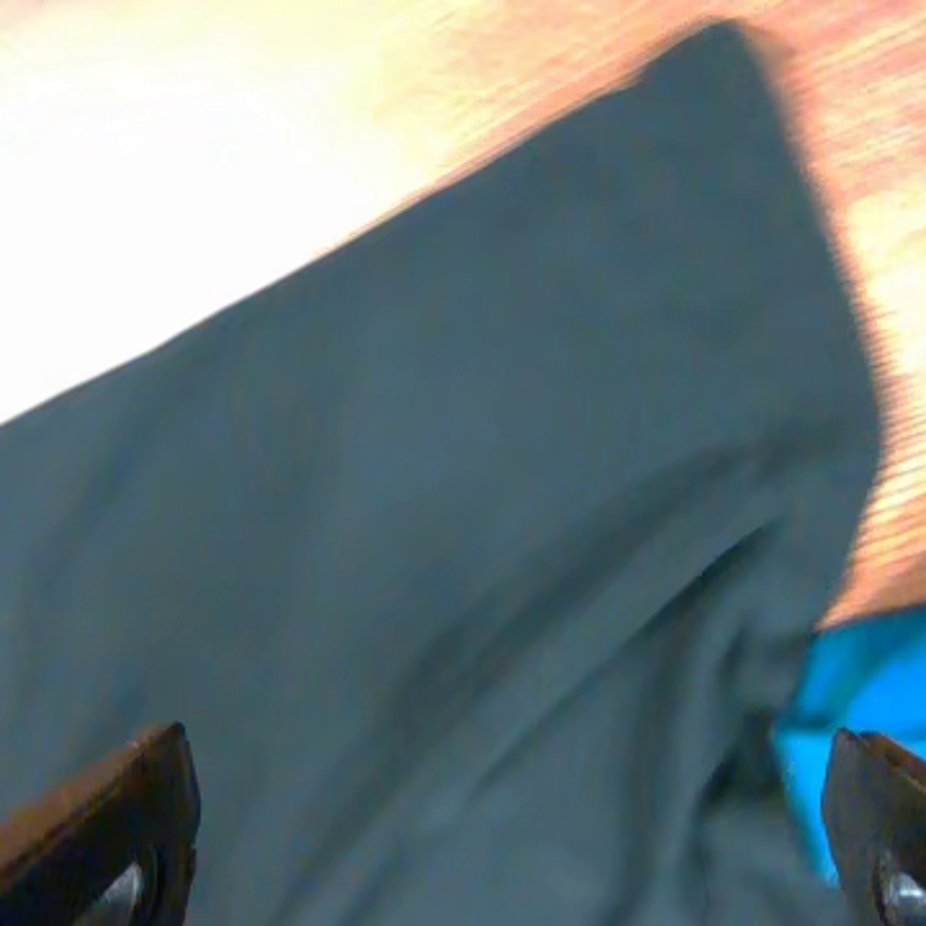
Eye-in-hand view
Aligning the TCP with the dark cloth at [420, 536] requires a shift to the left.
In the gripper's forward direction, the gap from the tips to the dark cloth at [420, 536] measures 7.0 in.
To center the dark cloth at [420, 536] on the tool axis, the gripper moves 1.5 in to the left and 2.8 in down.
